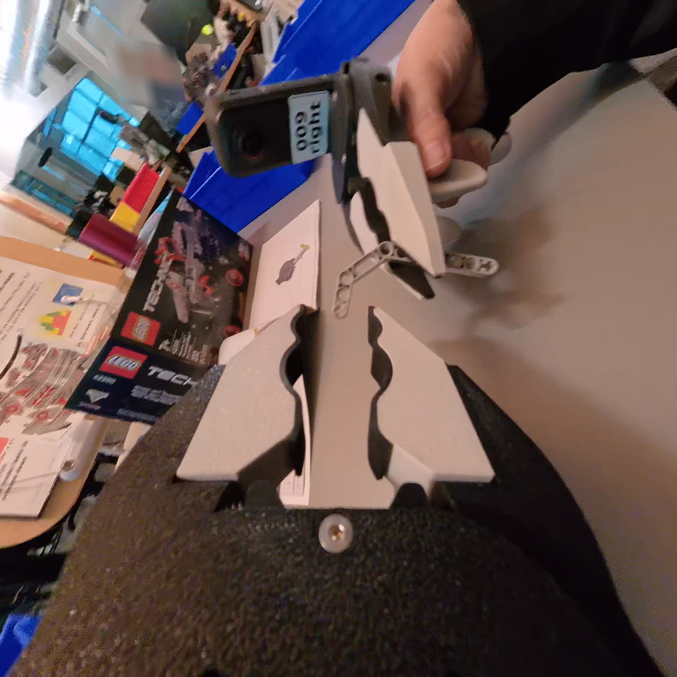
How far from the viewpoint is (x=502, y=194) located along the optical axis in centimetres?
22.1

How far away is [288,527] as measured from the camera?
0.166 feet

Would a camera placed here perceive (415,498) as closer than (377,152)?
Yes

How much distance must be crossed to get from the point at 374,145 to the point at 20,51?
7748 mm

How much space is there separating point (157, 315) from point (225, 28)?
4698 millimetres

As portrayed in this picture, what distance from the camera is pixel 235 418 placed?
0.249 ft

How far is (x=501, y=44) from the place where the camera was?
168 millimetres

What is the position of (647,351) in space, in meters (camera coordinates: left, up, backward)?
(-0.148, -0.006, -0.136)

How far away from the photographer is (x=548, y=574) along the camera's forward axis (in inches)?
1.90

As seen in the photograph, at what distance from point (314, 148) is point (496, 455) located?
0.764 feet

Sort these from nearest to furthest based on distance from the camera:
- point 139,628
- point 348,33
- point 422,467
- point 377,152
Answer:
point 139,628, point 422,467, point 377,152, point 348,33

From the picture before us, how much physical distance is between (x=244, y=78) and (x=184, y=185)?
5.409ft

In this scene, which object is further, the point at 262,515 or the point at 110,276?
the point at 110,276

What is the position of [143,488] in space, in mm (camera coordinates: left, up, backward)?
(41, -32, -60)

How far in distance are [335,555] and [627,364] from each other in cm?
17.0

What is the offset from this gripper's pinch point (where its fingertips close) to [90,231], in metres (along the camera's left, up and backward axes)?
(0.406, 0.161, -0.312)

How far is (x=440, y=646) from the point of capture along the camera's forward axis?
39 millimetres

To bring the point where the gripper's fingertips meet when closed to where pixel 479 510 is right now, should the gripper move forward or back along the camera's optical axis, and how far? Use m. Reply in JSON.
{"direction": "back", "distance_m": 0.096}

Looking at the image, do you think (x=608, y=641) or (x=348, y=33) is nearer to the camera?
(x=608, y=641)

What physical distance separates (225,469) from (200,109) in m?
3.592

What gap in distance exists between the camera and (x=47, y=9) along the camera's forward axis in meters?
4.228

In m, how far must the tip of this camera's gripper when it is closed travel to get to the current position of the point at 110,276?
0.431

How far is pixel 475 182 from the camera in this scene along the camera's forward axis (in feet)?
0.465

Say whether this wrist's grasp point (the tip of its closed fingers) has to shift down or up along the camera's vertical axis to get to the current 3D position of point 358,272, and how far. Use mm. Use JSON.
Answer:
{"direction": "up", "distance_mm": 18}

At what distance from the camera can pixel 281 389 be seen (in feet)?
0.281

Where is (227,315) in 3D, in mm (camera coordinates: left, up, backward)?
(155, 32, -396)

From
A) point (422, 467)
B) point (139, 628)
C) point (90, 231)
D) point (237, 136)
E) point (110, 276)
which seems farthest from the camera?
point (90, 231)
